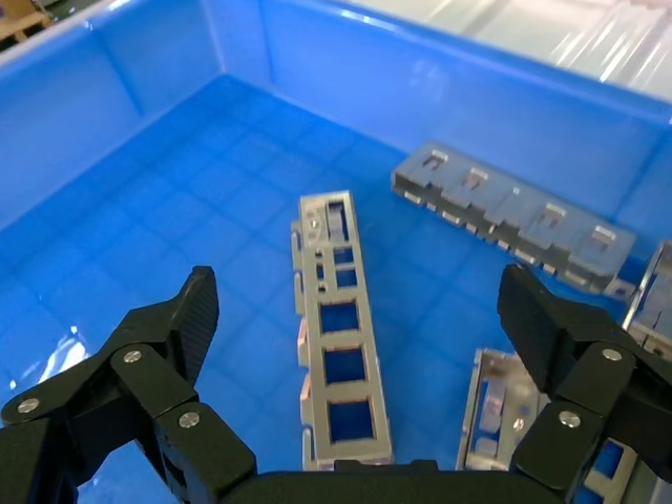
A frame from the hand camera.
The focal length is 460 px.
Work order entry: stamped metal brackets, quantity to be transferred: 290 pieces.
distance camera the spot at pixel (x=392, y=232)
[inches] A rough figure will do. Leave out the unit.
9
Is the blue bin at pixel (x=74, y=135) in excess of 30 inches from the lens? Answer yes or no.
No
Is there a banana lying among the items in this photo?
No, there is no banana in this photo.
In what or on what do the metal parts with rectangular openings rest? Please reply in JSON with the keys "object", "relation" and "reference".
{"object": "metal parts", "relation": "in", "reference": "blue bin"}
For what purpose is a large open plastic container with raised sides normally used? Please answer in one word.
Storage
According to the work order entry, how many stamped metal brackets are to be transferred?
The work order states that 290 pieces are to be transferred.
